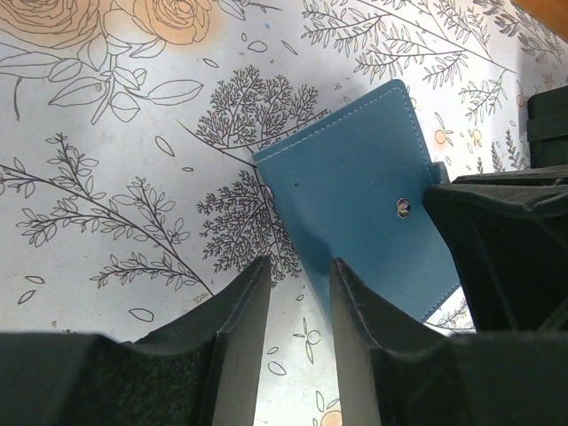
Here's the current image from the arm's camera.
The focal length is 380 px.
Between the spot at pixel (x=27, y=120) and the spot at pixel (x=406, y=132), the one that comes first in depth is the spot at pixel (x=27, y=120).
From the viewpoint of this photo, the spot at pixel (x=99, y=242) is 12.8 centimeters away.
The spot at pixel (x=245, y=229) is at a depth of 15.2 centimeters.
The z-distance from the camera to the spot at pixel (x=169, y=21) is 14.0 centimeters.
